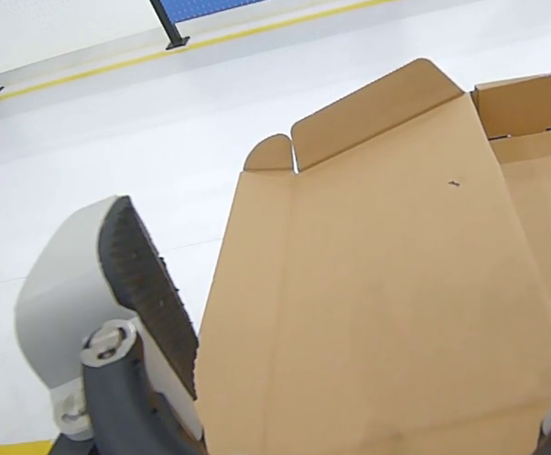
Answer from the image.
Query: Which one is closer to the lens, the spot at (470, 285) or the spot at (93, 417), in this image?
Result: the spot at (93, 417)
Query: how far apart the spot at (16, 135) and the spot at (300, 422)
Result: 301.6 centimeters
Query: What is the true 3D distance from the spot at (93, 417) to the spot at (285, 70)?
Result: 241.7 centimeters
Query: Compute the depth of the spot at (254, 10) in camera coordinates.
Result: 308.8 centimeters
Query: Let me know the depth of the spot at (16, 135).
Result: 280.1 centimeters
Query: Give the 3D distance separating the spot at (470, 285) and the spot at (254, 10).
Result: 323.7 centimeters
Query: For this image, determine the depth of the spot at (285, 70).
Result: 233.1 centimeters
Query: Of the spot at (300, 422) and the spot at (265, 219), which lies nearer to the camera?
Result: the spot at (300, 422)
